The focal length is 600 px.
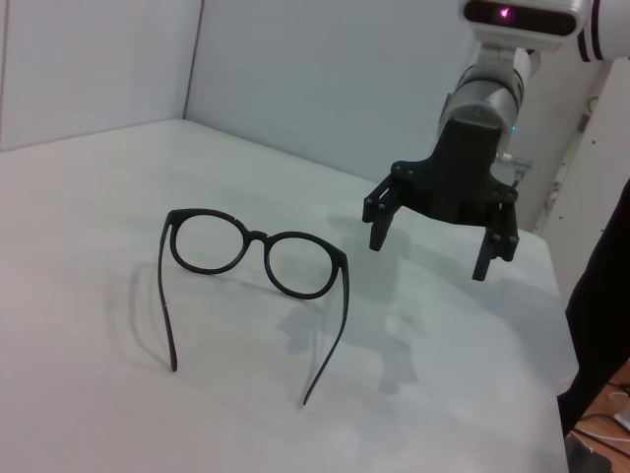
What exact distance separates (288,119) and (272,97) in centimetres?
4.2

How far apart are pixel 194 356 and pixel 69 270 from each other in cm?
12.8

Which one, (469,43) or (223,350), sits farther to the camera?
(469,43)

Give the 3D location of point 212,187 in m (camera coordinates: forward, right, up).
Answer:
(0.693, -0.112, 0.060)

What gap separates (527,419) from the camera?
1.369ft

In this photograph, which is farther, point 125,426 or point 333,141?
point 333,141

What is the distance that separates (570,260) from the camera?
1804 millimetres

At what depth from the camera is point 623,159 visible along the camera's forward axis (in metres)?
1.723

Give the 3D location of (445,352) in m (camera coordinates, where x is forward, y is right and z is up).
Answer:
(0.475, 0.108, -0.089)

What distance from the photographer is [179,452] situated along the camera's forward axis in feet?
1.009

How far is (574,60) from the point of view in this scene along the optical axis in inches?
70.19

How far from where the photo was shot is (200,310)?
1.436 feet

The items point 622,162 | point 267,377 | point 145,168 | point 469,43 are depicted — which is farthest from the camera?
point 622,162

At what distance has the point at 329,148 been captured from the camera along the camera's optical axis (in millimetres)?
906

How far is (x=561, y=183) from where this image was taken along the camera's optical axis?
1.911 m

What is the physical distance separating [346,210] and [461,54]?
0.279 meters

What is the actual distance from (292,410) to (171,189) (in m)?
0.358

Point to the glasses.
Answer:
[258,237]
